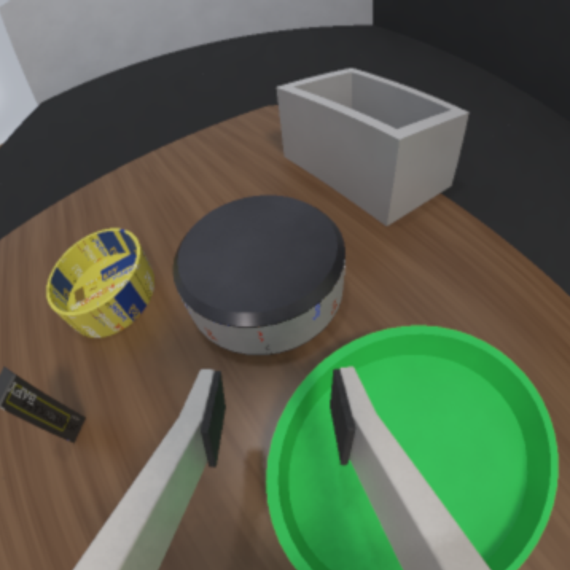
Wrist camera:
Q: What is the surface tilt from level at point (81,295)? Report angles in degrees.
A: 0°
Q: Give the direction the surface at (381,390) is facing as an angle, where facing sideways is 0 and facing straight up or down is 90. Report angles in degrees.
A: 90°
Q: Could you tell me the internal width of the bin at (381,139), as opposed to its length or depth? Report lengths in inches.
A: 2.4 inches
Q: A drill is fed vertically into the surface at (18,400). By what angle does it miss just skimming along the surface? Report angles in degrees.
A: 0°
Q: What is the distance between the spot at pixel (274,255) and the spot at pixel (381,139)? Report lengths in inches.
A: 3.6 inches
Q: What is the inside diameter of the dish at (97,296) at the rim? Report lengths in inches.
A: 2.5 inches
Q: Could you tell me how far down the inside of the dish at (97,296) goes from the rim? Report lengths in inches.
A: 0.8 inches
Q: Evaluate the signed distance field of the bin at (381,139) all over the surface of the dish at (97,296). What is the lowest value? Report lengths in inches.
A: 5.4 inches
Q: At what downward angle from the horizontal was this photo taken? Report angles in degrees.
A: 52°
